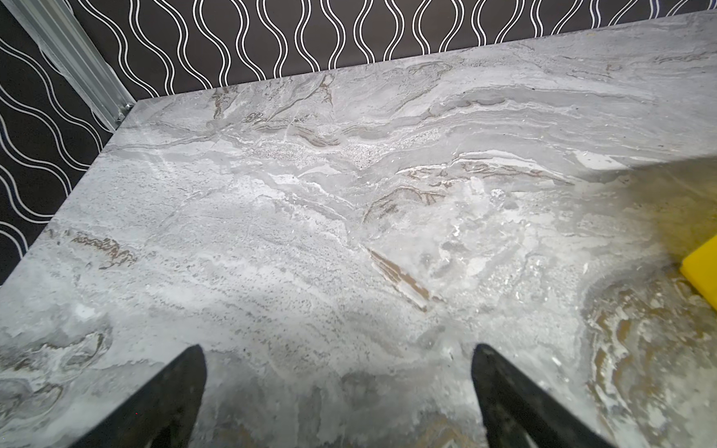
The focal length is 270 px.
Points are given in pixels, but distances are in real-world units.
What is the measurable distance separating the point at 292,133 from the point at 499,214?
20.0 centimetres

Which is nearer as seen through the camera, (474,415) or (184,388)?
(184,388)

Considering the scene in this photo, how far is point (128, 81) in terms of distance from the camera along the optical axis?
1.194ft

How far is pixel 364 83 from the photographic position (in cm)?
32.3

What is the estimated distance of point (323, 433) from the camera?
0.437 ft

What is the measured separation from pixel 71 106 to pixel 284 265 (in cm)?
38.5

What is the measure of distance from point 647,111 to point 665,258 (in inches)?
6.23

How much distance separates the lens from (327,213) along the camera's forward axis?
21.1 cm

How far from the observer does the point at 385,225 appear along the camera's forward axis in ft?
0.658

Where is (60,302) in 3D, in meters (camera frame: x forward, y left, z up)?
(0.179, 0.206, -0.051)

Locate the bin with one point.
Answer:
[714,281]

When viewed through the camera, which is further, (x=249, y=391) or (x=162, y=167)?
(x=162, y=167)

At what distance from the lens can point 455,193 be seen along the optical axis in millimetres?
215

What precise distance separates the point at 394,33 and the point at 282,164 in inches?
10.37

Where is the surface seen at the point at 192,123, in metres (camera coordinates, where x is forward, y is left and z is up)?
(0.300, 0.193, 0.109)

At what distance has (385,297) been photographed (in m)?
0.170

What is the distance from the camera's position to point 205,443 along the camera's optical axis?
0.133 metres
